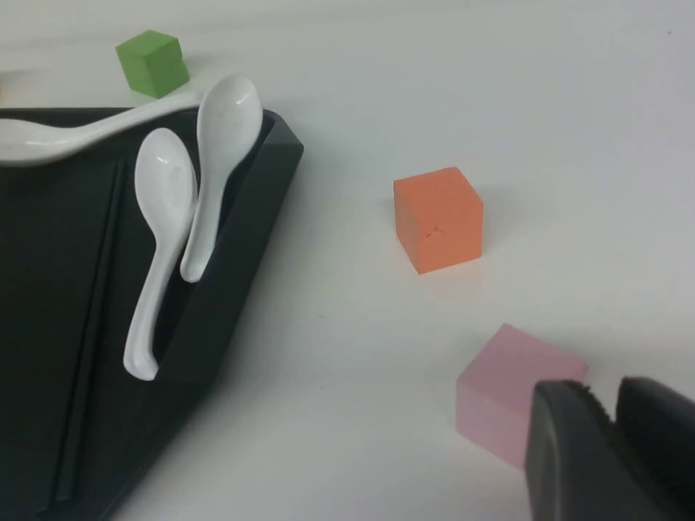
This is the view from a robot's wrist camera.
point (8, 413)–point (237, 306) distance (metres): 0.11
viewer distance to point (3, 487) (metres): 0.25
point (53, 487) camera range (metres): 0.25
